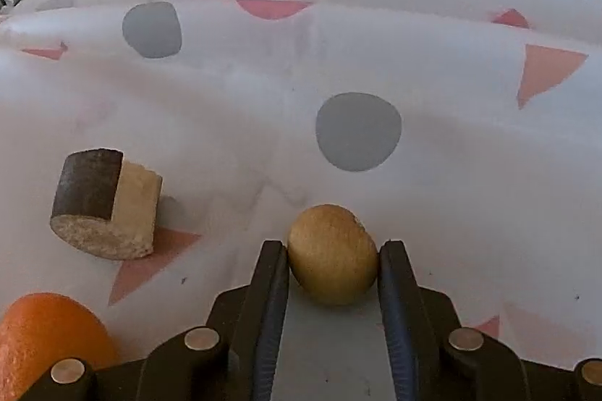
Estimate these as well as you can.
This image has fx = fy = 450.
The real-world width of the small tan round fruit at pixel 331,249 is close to 2.2 centimetres.
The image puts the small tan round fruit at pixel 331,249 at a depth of 11.0 centimetres.
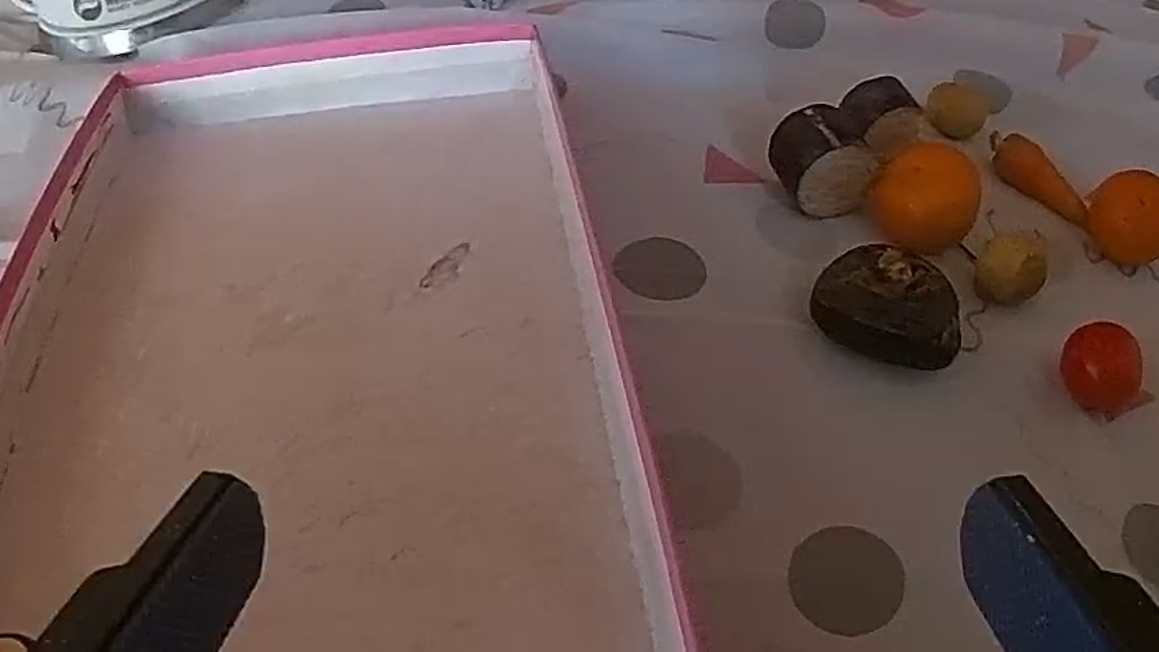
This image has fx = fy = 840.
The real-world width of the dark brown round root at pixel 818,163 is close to 4.2 centimetres.
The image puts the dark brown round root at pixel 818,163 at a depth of 28.6 centimetres.
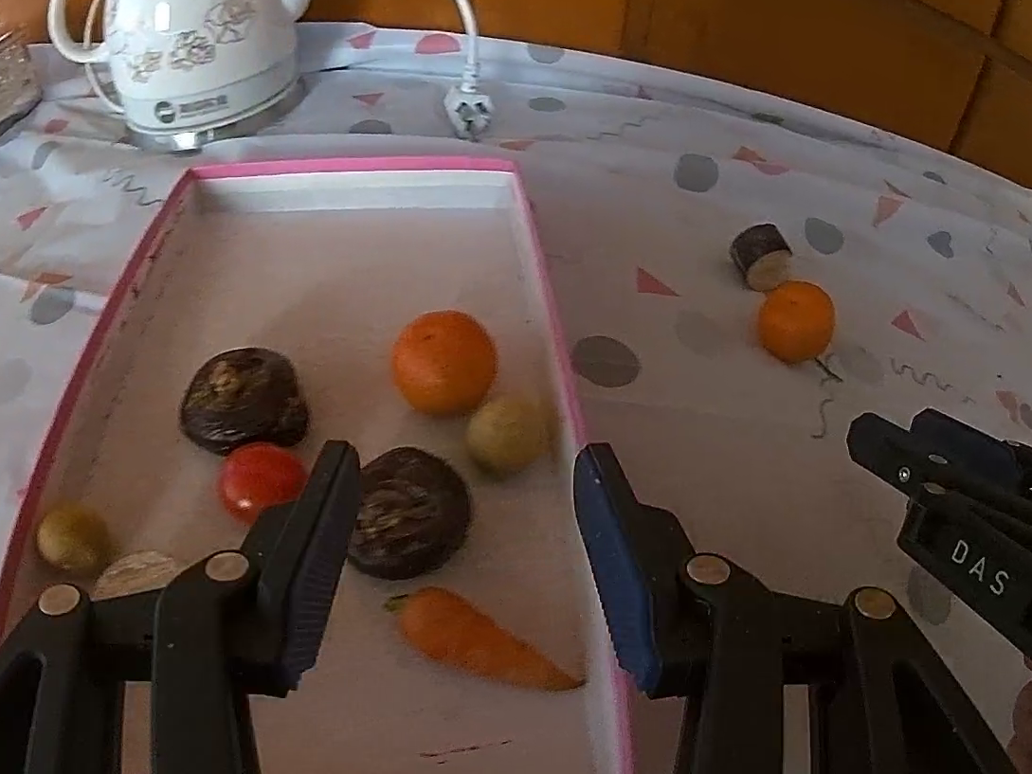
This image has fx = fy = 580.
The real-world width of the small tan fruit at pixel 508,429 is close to 3.0 centimetres.
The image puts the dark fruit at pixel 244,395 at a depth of 19.1 centimetres.
